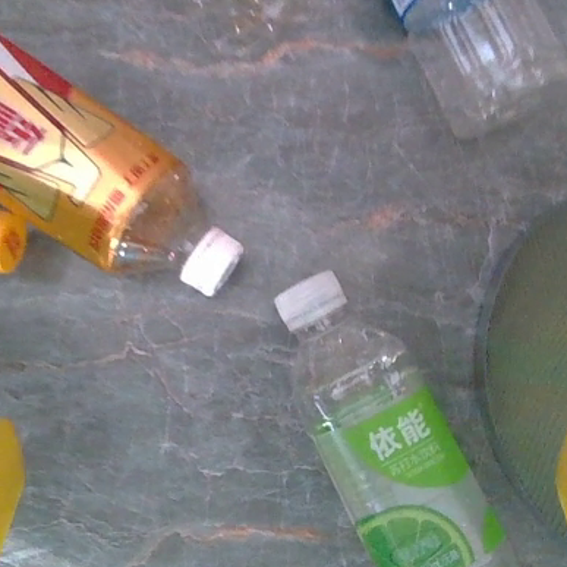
Measure how far the green-labelled bottle near (402, 457) is from the gripper's fingertips.
1: 89 millimetres
2: 165 millimetres
-> 2
